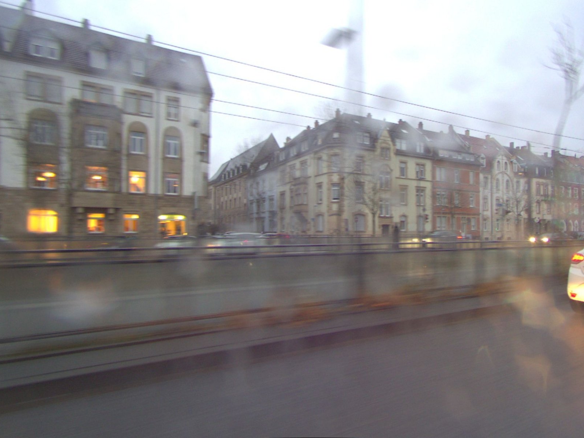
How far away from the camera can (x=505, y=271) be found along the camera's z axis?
7.27 meters

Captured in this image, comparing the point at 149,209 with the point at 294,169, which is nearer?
the point at 149,209

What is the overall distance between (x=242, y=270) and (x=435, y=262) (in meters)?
3.51

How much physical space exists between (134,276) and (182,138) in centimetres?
3417

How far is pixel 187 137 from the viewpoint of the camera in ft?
119

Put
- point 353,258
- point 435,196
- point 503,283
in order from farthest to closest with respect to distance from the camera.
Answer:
point 435,196
point 503,283
point 353,258

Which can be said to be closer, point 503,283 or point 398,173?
point 503,283

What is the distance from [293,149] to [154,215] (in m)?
24.9

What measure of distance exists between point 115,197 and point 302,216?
24.7 metres

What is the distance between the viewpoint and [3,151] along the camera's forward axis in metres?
30.0

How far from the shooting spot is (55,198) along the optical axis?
3150 cm

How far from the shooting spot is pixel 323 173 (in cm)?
4557

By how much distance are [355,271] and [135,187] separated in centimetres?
3282

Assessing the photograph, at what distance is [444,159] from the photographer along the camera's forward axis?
52.6 meters

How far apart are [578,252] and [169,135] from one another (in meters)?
35.6

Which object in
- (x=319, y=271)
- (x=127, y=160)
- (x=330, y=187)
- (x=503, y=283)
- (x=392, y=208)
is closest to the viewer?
(x=319, y=271)

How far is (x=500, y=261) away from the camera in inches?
282

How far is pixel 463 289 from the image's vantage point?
6.49m

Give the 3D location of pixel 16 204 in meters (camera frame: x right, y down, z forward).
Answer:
(-21.92, -1.13, 30.30)

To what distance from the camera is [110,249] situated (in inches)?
599

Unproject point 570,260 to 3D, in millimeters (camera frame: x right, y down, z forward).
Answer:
(4253, 608, 5205)

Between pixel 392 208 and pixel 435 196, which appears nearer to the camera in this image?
pixel 392 208

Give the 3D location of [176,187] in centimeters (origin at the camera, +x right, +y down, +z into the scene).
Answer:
(-1121, -295, 3595)
